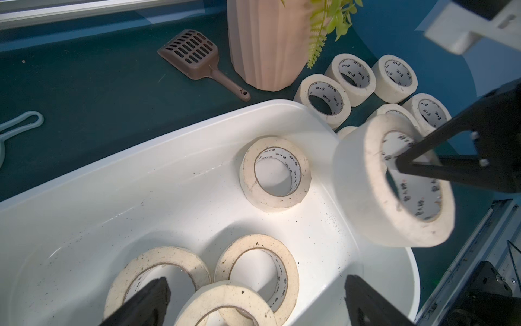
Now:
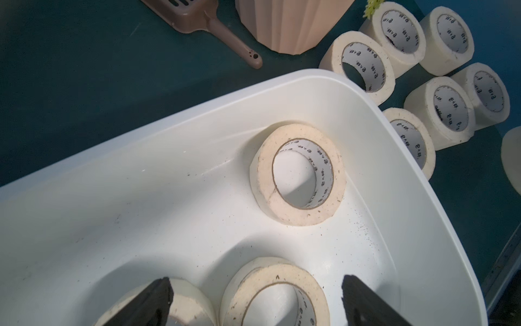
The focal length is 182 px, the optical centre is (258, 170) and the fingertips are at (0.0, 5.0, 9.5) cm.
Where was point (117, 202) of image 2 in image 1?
[143, 190]
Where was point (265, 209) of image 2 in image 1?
[249, 197]
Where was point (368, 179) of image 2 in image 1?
[330, 177]
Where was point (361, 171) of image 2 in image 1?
[324, 171]
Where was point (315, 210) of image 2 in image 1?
[287, 197]
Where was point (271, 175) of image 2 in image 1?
[253, 171]
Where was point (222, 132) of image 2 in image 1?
[218, 141]
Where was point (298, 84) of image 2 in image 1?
[268, 109]
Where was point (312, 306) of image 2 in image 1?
[284, 268]
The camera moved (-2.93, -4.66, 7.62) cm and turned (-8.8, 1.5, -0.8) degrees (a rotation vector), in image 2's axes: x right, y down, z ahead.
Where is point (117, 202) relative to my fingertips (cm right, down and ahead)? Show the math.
Same point in image 1: (143, 190)
Lens distortion: small
Corrected for the turn = (143, 190) rotated by (8.8, -1.5, 0.8) degrees = (137, 160)
Parallax in y = 160 - 202 = -42 px
Pixels from centre = 160 - 170 = -10 px
Depth = (focal length * move down - pixels from centre * move ahead) / parallax = (182 * (-4.66) - (-10) * 7.62) / (-42) = (-848.12 - (-76.2)) / (-42) = -771.92 / (-42) = 18.4 cm
Right of the camera ≈ -14.3 cm
Down from the camera ≈ 3.0 cm
Offset = (right, down, depth) - fingertips = (-14.3, 3.0, 18.4) - (0.0, 5.0, 9.5) = (-14.3, -2.0, 8.9) cm
Between the fingers? no
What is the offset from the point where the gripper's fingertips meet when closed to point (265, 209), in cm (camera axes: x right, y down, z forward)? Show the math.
Same point in image 1: (249, 197)
Lens distortion: small
Corrected for the turn = (249, 197) rotated by (8.8, -1.5, 0.8) degrees = (244, 169)
Parallax in y = 169 - 209 = -40 px
Pixels from centre = 169 - 170 = -1 px
Depth = (focal length * move down - pixels from centre * move ahead) / parallax = (182 * (-4.66) - (-1) * 7.62) / (-40) = (-848.12 - (-7.62)) / (-40) = -840.5 / (-40) = 21.0 cm
Right of the camera ≈ 0.8 cm
Down from the camera ≈ 4.2 cm
Offset = (right, down, depth) - fingertips = (0.8, 4.2, 21.0) - (0.0, 5.0, 9.5) = (0.8, -0.8, 11.5) cm
Between the fingers? no
